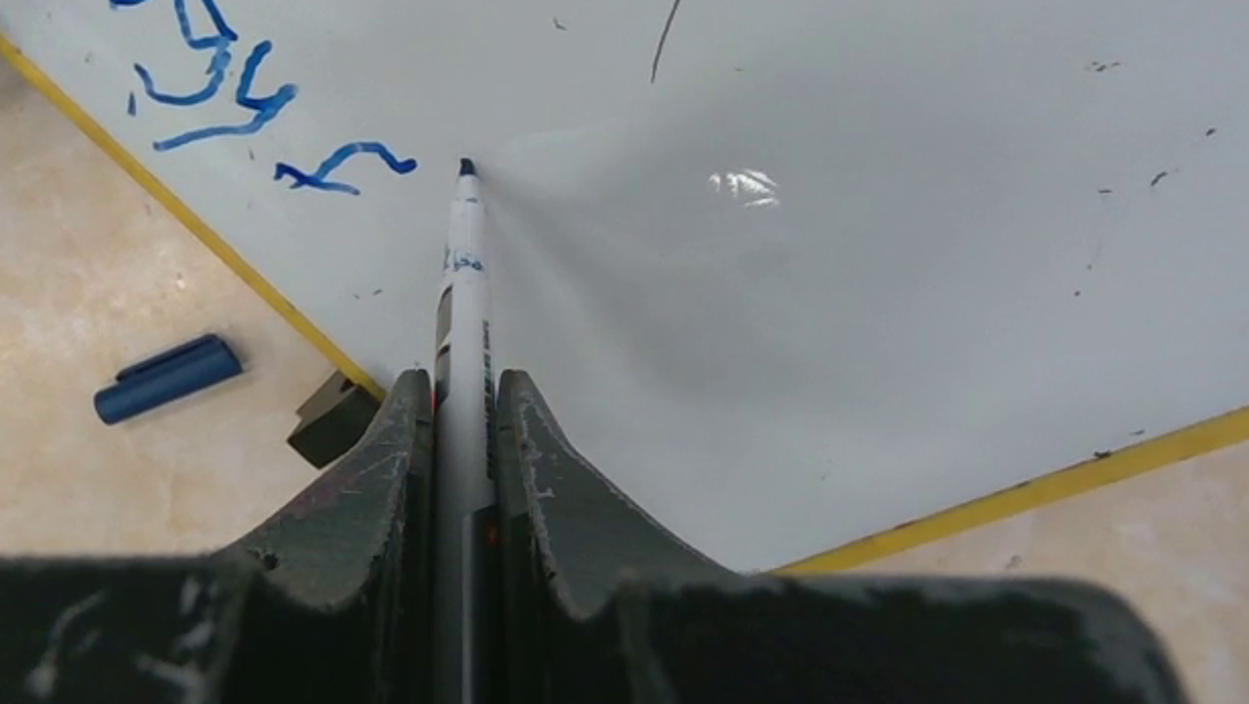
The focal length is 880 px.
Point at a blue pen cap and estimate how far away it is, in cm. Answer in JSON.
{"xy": [189, 368], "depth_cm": 25.3}
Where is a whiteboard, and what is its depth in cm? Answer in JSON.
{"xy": [923, 220], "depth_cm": 14.8}
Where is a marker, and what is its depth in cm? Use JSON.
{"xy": [457, 465], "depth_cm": 9.9}
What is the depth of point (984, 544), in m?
0.285
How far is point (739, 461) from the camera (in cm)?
19.7
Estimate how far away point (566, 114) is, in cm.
16.7
